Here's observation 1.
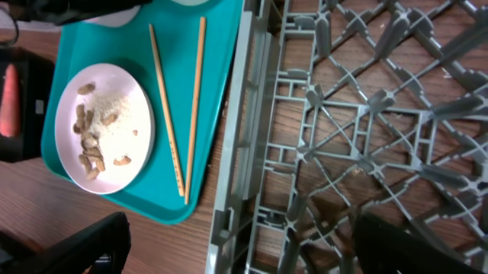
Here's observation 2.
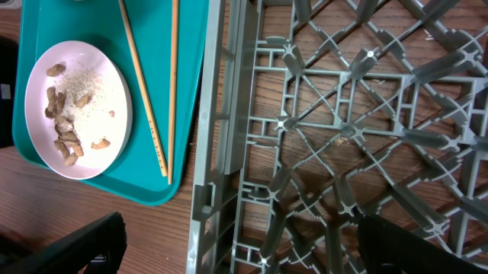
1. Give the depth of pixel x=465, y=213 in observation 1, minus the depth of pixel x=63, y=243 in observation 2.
5.1 inches.
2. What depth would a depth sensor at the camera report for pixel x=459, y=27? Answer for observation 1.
8.8 inches.
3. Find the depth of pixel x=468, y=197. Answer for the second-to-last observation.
8.2 inches.
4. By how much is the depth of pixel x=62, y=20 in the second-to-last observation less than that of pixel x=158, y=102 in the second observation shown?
3.6 inches.
